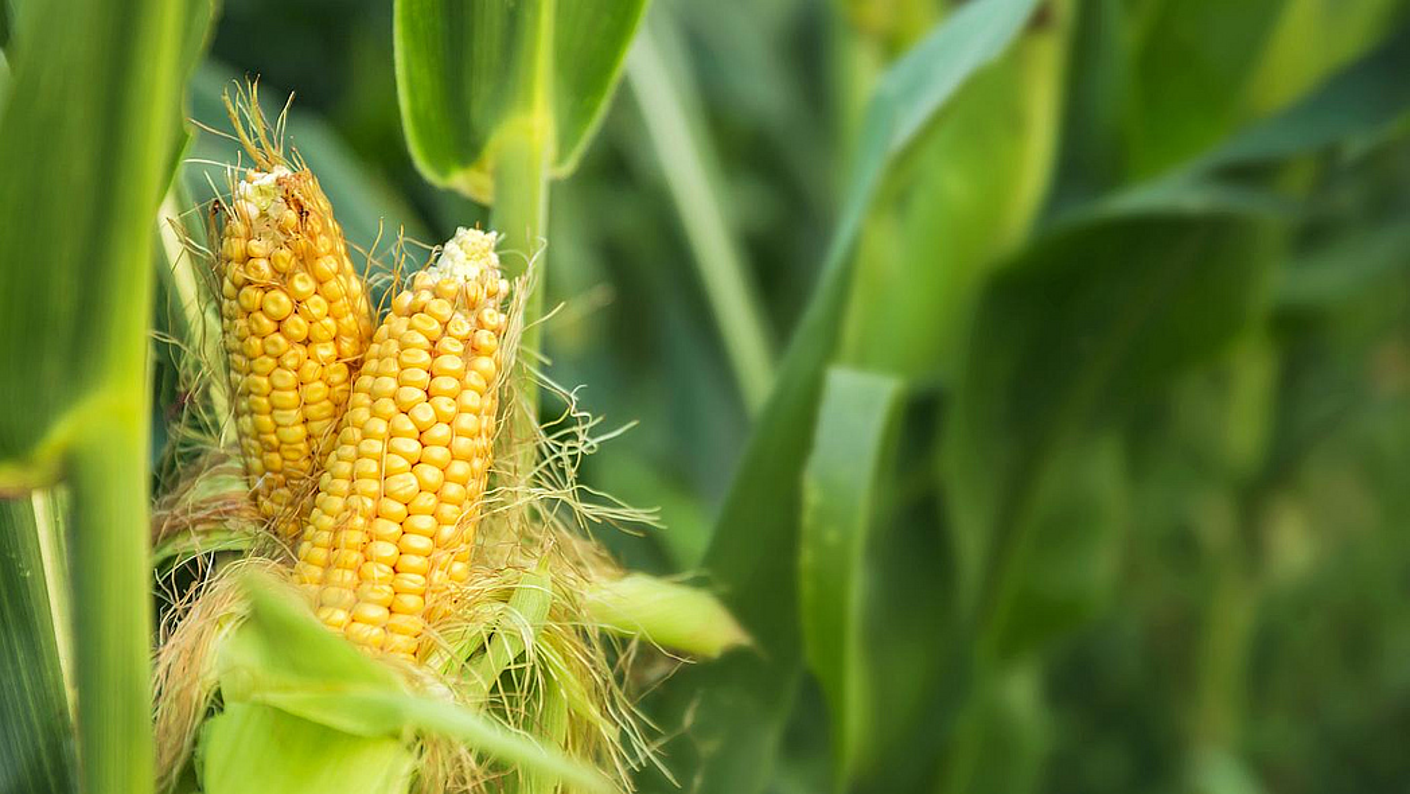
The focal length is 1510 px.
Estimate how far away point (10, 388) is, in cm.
49.8
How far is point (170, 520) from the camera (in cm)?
59.5
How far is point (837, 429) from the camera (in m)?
0.674
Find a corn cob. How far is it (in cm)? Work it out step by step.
Location: (409, 452)
Edge pixels: (358, 643), (472, 233)
Size in pixels = sqrt((472 - 358)^2 + (643 - 233)^2) = 426 px
Actual size ≈ 15.5 cm
Distance = focal length * actual size / size in pixels = 1510 * 15.5 / 426 = 54.9 cm
